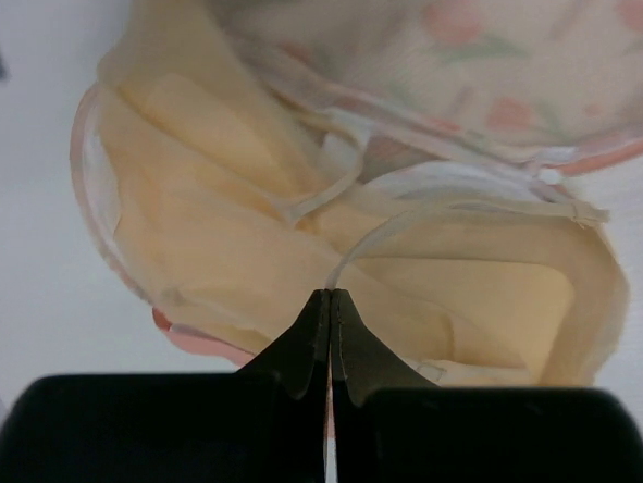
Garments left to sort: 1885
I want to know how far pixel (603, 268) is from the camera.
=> Depth: 20.7 cm.
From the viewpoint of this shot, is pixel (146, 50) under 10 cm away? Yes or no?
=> no
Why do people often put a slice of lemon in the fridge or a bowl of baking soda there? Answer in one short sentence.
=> They do it to help reduce unpleasant smells.
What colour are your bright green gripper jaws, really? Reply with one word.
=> Black
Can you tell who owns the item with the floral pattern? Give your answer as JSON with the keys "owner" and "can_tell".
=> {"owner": null, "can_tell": false}
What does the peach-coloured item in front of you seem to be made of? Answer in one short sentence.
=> It seems to be made of soft, thin fabric.
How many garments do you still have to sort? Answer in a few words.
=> 1885 garments
